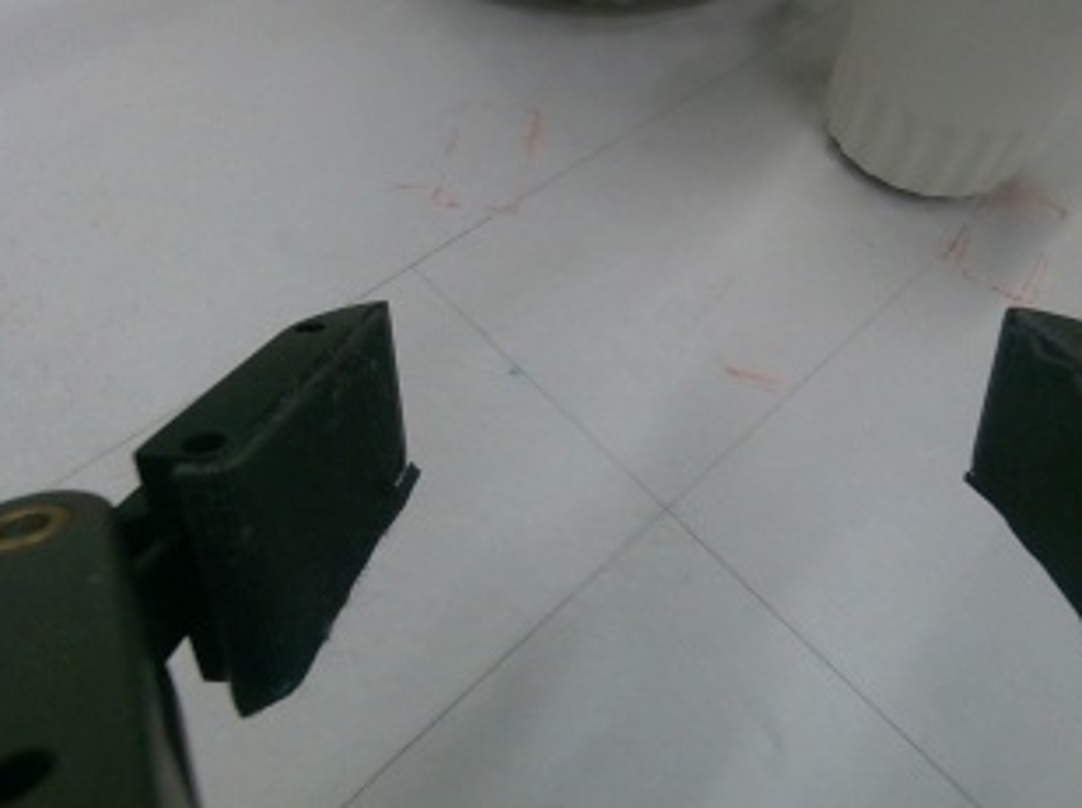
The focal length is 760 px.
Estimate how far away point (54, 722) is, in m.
0.051
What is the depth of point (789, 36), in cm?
25.8
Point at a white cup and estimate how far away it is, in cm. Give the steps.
Position in the image: (957, 78)
Opposite edges: (831, 97), (1073, 97)
Apparent size = 1073 − 831 = 242 px
Actual size ≈ 6.2 cm
Distance from the camera = focal length × actual size / apparent size = 760 × 6.2 / 242 = 19.5 cm
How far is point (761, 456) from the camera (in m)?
0.177
